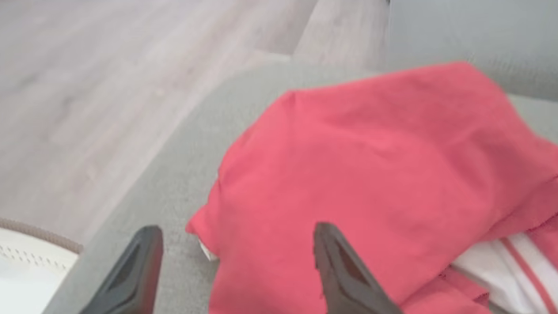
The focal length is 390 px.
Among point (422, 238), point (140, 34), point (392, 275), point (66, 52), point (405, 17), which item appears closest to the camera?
point (392, 275)

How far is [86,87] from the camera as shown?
3.308 feet

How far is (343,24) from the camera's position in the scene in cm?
147.4

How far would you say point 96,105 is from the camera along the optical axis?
95.0 cm

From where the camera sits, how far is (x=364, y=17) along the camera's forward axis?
5.051 ft

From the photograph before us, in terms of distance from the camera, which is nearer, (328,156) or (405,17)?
(328,156)

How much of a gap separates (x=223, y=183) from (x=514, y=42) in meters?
0.52

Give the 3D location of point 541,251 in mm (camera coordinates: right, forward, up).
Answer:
(132, 203, -48)

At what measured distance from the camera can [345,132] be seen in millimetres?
216

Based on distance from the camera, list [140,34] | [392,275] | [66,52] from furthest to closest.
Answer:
[140,34] → [66,52] → [392,275]

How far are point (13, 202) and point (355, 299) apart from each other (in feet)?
2.67

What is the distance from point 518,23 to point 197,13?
1.13 m

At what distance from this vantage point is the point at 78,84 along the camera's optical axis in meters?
1.02

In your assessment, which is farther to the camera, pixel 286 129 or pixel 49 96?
pixel 49 96

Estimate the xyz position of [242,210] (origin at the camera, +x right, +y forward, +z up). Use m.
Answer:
(-0.016, 0.167, -0.024)

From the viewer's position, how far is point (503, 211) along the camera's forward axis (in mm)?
198

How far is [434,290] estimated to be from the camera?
0.18 meters

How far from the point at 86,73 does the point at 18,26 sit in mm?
449

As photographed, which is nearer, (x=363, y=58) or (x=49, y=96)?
(x=49, y=96)

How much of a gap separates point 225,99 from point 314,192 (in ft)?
0.68

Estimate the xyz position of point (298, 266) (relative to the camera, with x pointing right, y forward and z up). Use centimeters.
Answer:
(0.8, 14.6, -4.2)

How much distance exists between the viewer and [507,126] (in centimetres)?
20.3

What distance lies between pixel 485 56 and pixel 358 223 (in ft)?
1.51
